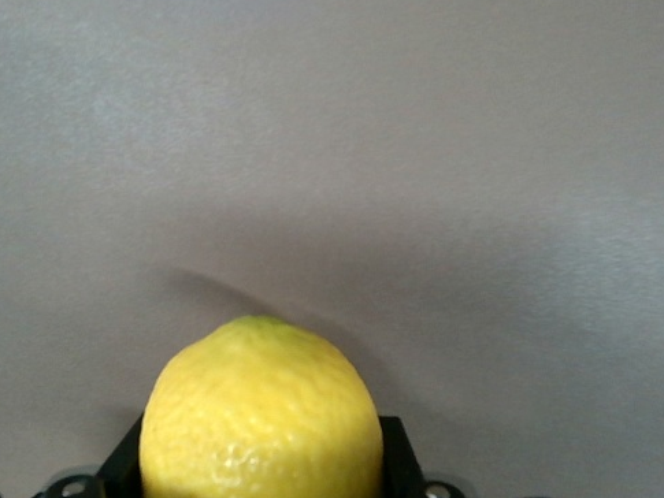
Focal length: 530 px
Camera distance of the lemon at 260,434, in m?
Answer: Around 0.115 m.
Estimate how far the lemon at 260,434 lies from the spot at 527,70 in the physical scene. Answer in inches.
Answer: Around 5.1 in.
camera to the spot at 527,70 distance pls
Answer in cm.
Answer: Around 16.4 cm.
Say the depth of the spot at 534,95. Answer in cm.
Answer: Around 16.5 cm.
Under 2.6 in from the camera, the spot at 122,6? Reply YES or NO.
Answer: NO.
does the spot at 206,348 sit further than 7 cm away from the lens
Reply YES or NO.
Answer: YES.
